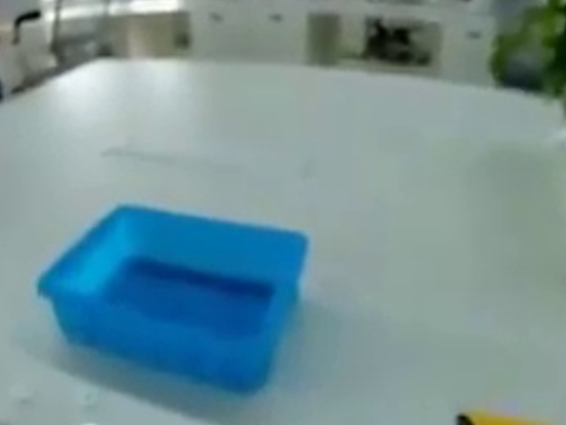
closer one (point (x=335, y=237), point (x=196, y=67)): Point (x=335, y=237)
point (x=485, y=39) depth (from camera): 213.5 cm
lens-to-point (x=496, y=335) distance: 32.2 cm
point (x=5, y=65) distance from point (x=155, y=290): 311.6 cm
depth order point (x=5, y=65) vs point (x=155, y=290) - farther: Point (x=5, y=65)
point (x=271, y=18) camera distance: 241.5 cm
